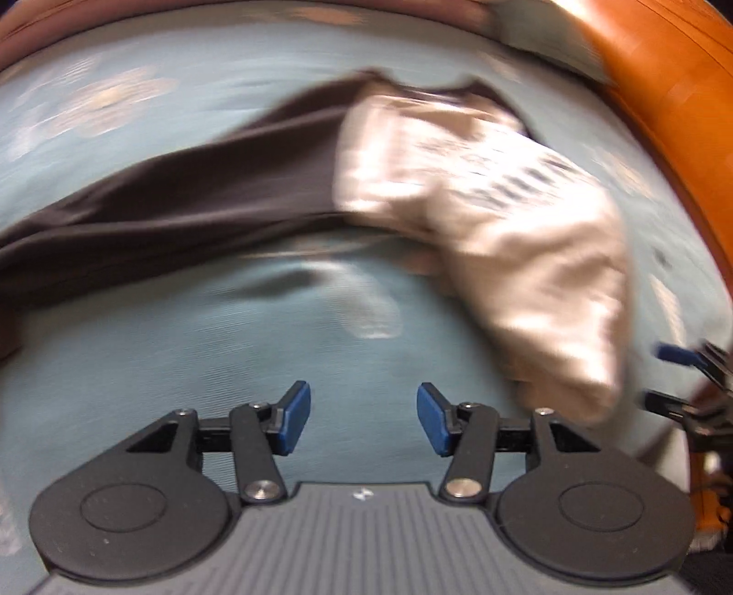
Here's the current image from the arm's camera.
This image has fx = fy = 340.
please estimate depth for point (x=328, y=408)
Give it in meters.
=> 0.209 m
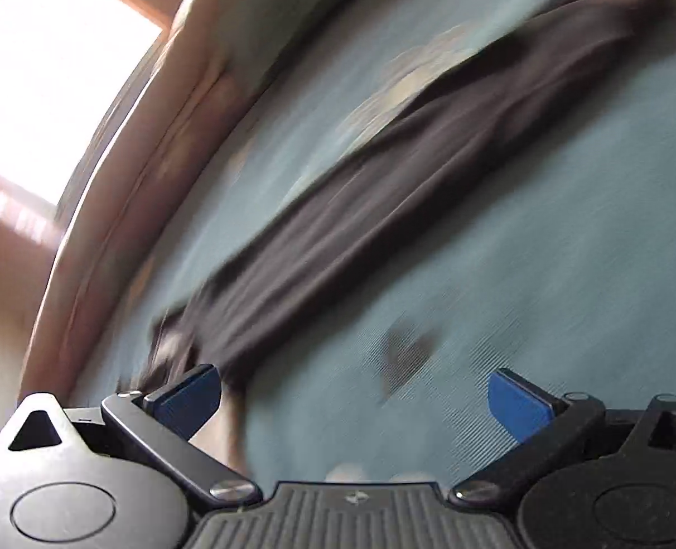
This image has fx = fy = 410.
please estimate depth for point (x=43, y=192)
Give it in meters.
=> 2.286 m
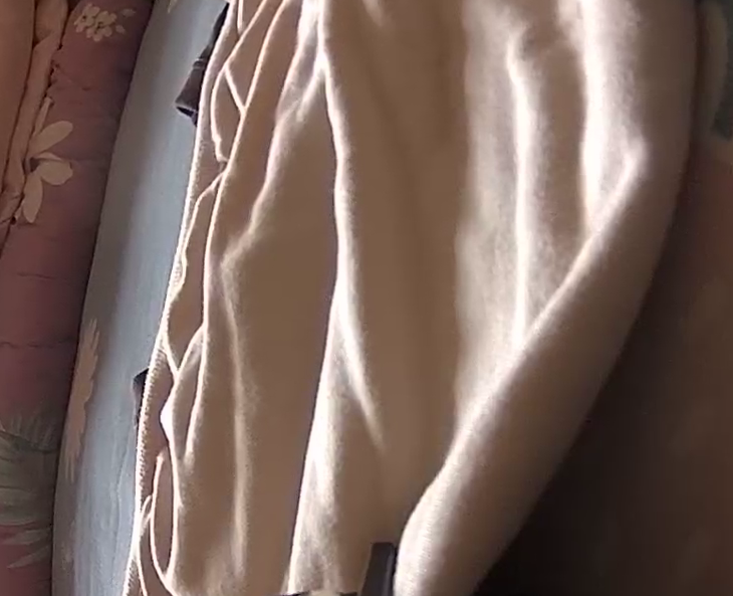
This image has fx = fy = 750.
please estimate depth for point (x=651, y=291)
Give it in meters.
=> 0.108 m
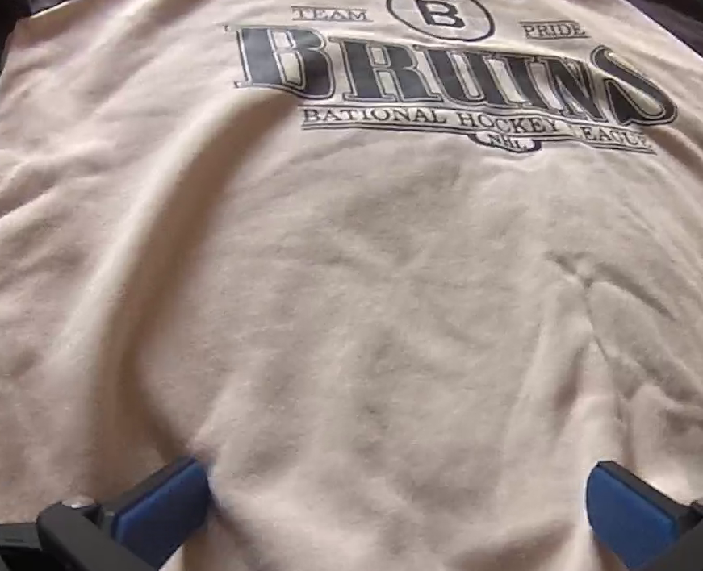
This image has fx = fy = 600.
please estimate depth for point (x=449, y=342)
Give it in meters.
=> 0.188 m
